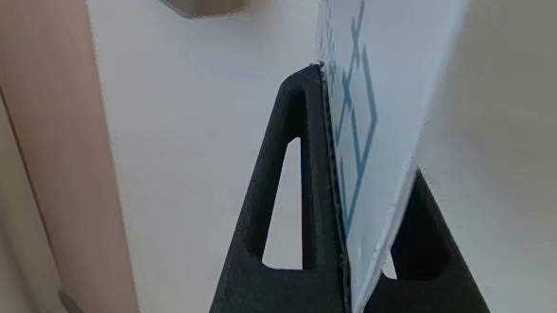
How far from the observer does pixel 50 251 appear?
35.41 inches

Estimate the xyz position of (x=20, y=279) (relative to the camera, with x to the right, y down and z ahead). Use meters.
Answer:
(-0.356, 0.169, 0.835)

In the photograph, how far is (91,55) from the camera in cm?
40.9

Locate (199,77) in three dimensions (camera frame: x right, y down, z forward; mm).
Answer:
(-30, -30, 226)

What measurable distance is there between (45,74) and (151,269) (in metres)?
0.21

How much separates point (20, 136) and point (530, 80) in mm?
698

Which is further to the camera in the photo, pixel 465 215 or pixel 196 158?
pixel 196 158

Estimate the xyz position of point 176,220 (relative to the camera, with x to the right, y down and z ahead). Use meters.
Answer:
(-0.054, 0.034, 0.321)

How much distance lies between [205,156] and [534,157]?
0.509 ft

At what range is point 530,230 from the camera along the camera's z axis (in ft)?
0.44

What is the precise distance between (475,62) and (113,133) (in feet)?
0.82

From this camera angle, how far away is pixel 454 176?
5.68 inches

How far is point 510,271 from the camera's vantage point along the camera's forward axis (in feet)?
0.48

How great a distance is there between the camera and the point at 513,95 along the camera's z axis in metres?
0.12

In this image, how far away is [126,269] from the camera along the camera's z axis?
61.4 cm

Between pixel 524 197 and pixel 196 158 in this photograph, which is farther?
pixel 196 158

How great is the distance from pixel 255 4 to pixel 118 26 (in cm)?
10.6

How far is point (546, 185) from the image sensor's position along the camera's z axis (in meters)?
0.13

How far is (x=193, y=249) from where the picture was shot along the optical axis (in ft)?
1.06

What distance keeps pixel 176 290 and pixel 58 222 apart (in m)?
0.43
